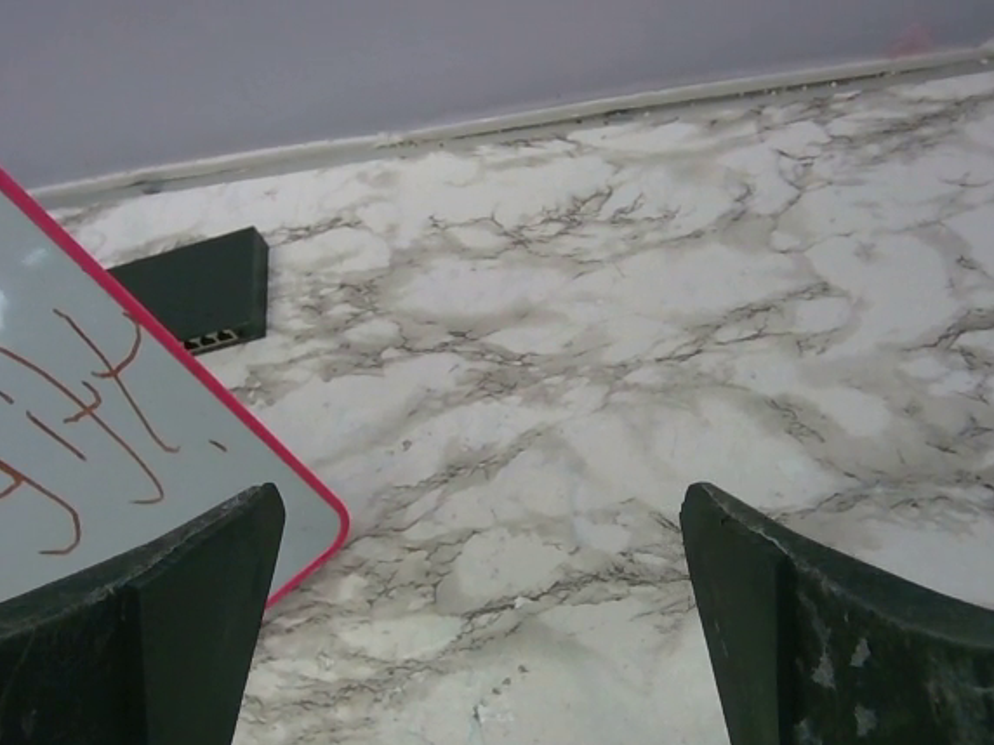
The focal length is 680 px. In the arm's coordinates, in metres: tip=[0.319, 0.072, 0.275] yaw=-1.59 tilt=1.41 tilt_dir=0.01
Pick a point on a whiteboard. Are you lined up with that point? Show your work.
Whiteboard: at (92, 438)
Where the gripper would land if lowered vertically: (599, 690)
Offset right in the image ≈ -0.211 m
Offset up in the image ≈ 0.093 m
Image right, in the arm's axes = (cos(yaw), sin(yaw)) = (cos(-1.59), sin(-1.59)) = (-0.019, -1.000)
Image up, in the arm's axes = (-sin(yaw), cos(yaw)) = (1.000, -0.019)
Move = offset right · image right + offset up · image up = -0.211 · (-0.019, -1.000) + 0.093 · (1.000, -0.019) = (0.097, 0.209) m
Target = tip + move = (0.319, 0.072) + (0.097, 0.209) = (0.416, 0.281) m
Length of the move = √(0.097² + 0.209²) = 0.230 m
Lined up (within 0.02 m)? 0.230 ≥ 0.02, so no
